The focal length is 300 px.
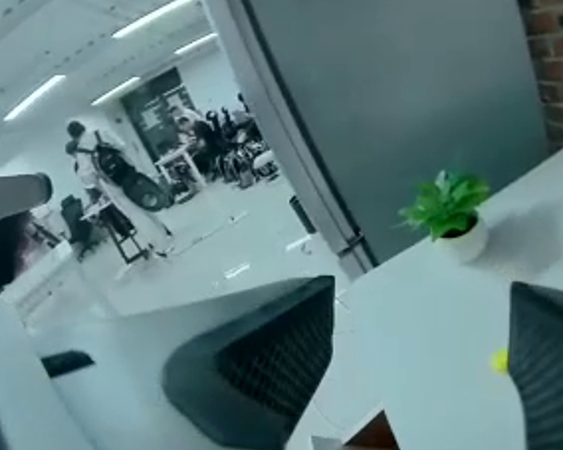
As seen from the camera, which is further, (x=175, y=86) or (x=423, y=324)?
(x=175, y=86)

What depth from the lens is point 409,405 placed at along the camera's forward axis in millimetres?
220

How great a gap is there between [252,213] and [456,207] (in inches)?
111.09

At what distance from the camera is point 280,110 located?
43.1 cm

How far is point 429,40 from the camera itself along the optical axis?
382 mm

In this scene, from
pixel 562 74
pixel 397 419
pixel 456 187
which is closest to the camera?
pixel 397 419

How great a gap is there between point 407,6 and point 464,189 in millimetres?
331

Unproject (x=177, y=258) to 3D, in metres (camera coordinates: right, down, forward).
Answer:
(-0.979, 0.328, 3.088)

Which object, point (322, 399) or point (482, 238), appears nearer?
point (482, 238)

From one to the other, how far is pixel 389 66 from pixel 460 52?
0.472 feet

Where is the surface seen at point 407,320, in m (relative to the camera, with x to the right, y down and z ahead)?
(0.114, 0.098, 0.281)

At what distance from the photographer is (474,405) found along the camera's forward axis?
184 mm

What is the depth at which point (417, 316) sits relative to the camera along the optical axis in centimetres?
27.7

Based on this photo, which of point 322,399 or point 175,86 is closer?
point 322,399

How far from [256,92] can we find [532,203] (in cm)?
39.9

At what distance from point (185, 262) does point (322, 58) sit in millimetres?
2738

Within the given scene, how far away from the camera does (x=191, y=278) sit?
259.5 cm

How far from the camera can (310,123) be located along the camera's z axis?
0.440 metres

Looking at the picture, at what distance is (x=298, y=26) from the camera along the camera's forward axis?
1.250 ft

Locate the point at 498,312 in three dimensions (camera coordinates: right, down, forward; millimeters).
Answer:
(176, 88, 218)

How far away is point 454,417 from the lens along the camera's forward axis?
0.621ft

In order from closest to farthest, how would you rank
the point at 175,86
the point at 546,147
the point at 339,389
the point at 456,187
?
1. the point at 456,187
2. the point at 546,147
3. the point at 339,389
4. the point at 175,86

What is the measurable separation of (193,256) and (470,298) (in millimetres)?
2842
